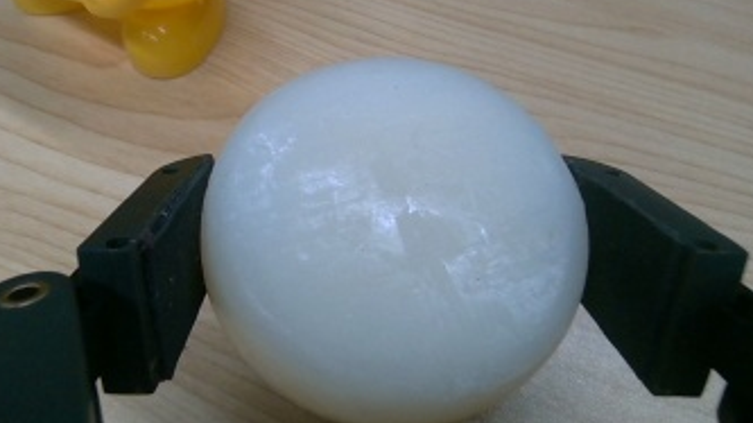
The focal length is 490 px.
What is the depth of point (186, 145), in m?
0.154
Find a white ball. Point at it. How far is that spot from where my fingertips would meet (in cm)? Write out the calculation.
Where the fingertips would meet: pixel (381, 198), depth: about 11.2 cm
White ball: pixel (394, 243), depth: about 7.1 cm
Ahead = object depth - fingertip depth = 7.1 - 11.2 = -4.1 cm
Right of the fingertips: about -0.1 cm
Down from the fingertips: about 0.4 cm
Straight-line distance = sqrt(ahead^2 + right^2 + down^2) = sqrt((-4.1)^2 + (-0.1)^2 + 0.4^2) = 4.1 cm
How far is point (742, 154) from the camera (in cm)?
15.5
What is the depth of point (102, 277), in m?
0.067
